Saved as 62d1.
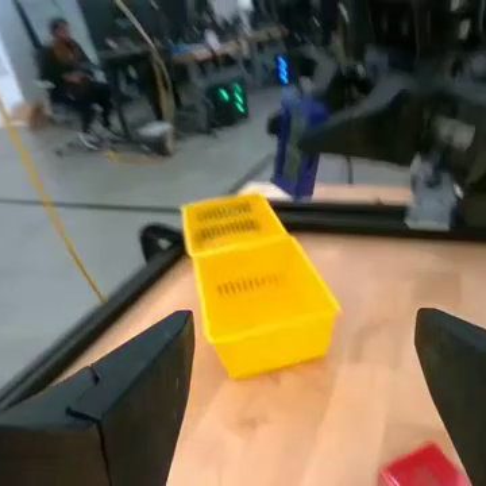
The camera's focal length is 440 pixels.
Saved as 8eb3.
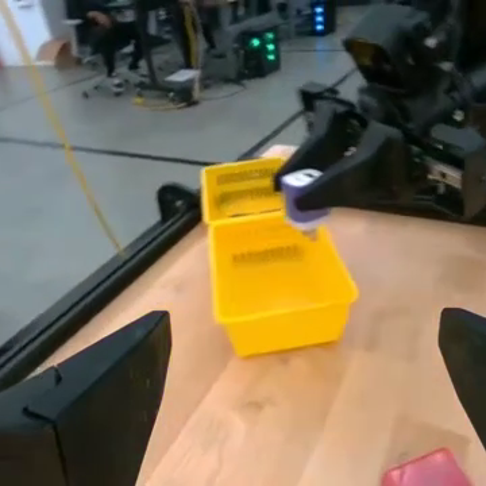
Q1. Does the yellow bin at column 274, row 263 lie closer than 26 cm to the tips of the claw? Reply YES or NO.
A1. NO

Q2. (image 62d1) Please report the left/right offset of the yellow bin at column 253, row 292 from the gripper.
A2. Estimate: 2.2 cm to the left.

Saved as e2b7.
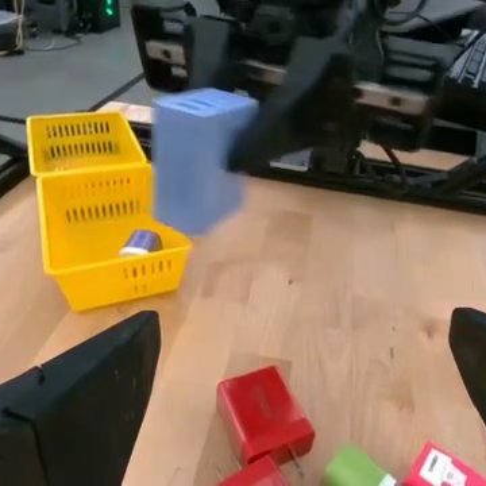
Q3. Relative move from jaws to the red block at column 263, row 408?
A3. 1.0 cm to the left, 13.6 cm down and 13.0 cm forward.

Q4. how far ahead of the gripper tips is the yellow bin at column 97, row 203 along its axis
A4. About 34.3 cm.

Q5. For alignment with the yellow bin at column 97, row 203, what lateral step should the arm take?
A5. 18.2 cm to the left, approximately.

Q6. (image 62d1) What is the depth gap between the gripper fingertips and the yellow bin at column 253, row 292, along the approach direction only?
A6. 35.3 cm.

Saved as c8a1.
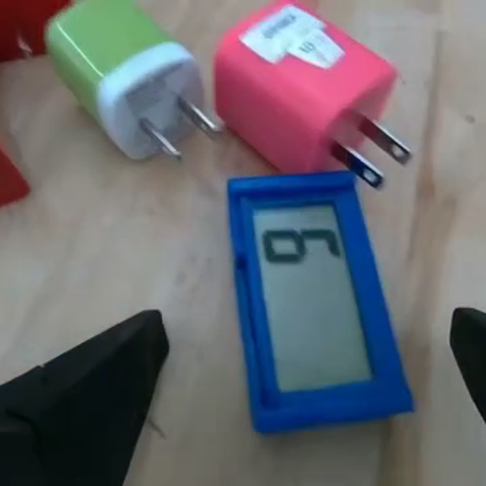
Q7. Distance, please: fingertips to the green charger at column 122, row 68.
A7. About 7.6 cm from the green charger at column 122, row 68.

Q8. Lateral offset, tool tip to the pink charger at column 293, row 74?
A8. 0.3 cm to the left.

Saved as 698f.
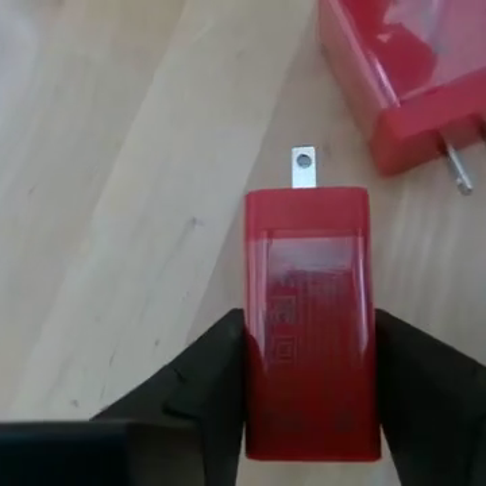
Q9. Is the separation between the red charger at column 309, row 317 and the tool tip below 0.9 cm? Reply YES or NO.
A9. NO

